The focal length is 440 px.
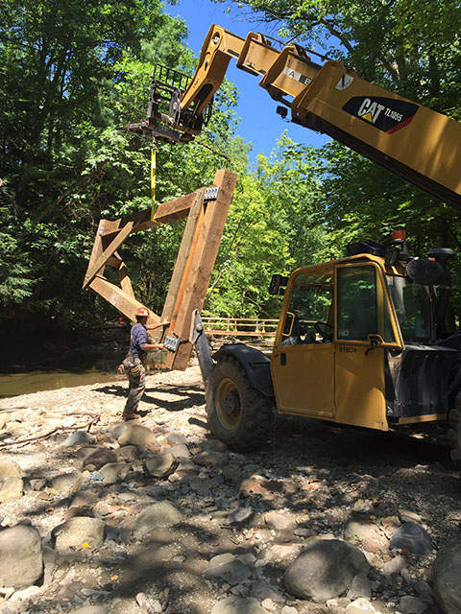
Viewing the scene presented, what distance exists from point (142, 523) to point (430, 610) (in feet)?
7.17

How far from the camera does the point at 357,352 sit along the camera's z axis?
4.48m

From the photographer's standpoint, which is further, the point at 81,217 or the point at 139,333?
the point at 81,217

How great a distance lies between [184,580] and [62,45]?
20033 mm

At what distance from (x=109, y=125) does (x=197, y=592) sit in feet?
55.1

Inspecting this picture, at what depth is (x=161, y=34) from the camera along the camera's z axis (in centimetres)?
2081

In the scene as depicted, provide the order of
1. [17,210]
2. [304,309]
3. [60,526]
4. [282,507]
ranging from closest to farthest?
[60,526]
[282,507]
[304,309]
[17,210]

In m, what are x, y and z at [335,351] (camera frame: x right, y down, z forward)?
(1.14, 0.48, 4.72)

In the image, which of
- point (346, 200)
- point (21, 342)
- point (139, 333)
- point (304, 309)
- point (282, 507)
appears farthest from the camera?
point (21, 342)

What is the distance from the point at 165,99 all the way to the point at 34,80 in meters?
12.0

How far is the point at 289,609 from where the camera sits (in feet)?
8.59

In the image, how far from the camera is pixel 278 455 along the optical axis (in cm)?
555

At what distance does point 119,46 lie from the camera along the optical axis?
20.3 metres

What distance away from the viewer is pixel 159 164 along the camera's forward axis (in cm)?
1823

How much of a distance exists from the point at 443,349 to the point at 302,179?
10.2 metres

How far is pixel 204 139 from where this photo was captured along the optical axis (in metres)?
18.2

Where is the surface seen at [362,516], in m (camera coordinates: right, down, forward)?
(1.15, 1.83, 3.79)

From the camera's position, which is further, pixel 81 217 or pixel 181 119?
pixel 81 217

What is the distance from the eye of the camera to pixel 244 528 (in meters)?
3.70

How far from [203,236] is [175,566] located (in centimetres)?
479

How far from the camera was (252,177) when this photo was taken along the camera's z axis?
28703 millimetres

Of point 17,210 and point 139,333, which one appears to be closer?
point 139,333

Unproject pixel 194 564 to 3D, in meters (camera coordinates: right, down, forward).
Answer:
(-0.26, 1.84, 3.10)
